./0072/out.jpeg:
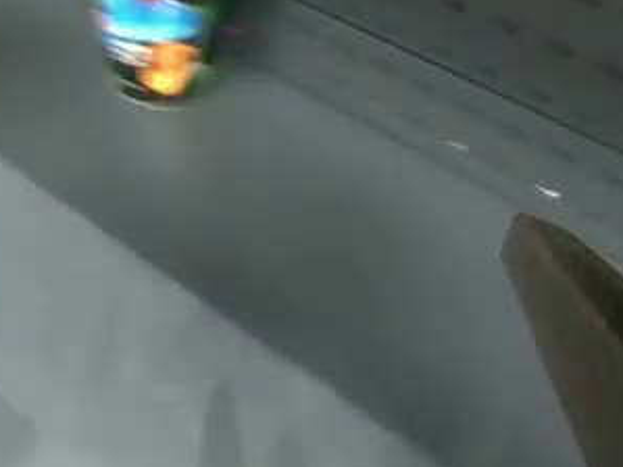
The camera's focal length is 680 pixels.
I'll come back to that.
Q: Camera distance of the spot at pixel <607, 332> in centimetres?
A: 9.9
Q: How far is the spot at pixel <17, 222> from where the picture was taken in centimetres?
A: 36.3
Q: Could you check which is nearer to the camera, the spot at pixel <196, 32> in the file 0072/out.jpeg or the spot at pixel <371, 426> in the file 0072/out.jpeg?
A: spot at pixel <371, 426> in the file 0072/out.jpeg
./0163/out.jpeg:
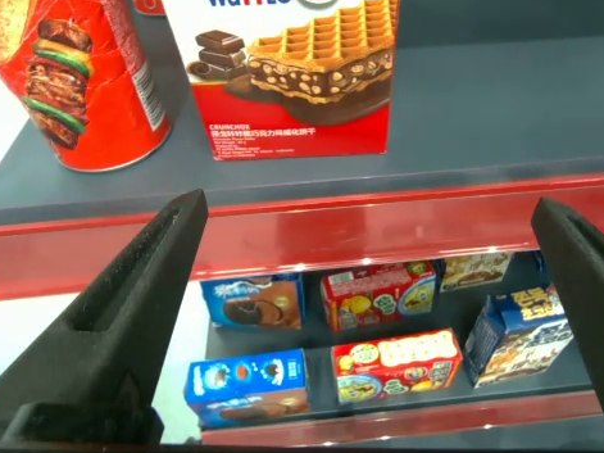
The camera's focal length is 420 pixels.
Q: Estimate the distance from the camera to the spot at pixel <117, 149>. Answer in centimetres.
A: 24.2
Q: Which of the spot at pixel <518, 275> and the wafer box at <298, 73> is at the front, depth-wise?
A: wafer box at <298, 73>
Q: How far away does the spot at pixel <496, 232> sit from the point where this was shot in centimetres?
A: 22.6
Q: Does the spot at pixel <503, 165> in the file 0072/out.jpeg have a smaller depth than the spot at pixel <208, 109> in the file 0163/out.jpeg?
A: no
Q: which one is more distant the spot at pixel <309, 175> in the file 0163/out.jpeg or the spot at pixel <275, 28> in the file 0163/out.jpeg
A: spot at pixel <309, 175> in the file 0163/out.jpeg
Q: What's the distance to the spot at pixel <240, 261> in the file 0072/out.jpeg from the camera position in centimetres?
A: 36.9
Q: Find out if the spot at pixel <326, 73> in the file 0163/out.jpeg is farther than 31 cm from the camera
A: no
